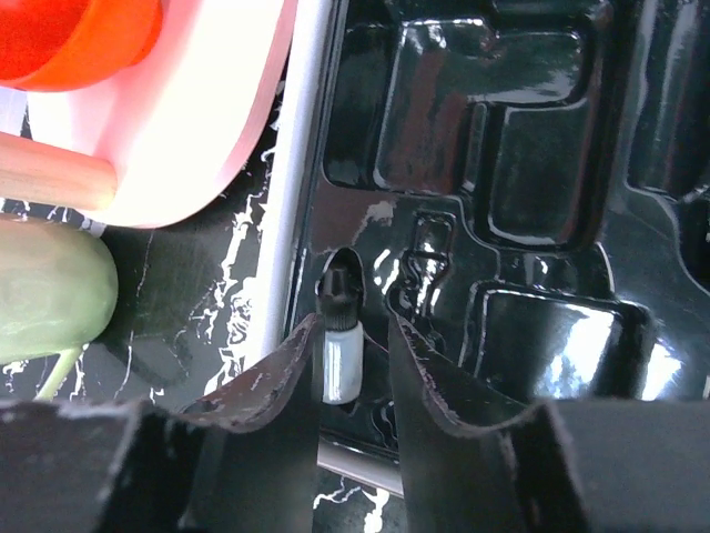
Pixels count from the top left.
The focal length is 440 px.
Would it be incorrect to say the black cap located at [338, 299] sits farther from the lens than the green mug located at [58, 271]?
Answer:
yes
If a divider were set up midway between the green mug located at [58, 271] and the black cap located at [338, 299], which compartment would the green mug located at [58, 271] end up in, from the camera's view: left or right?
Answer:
left
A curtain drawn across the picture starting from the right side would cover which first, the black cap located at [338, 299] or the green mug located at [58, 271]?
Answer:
the black cap
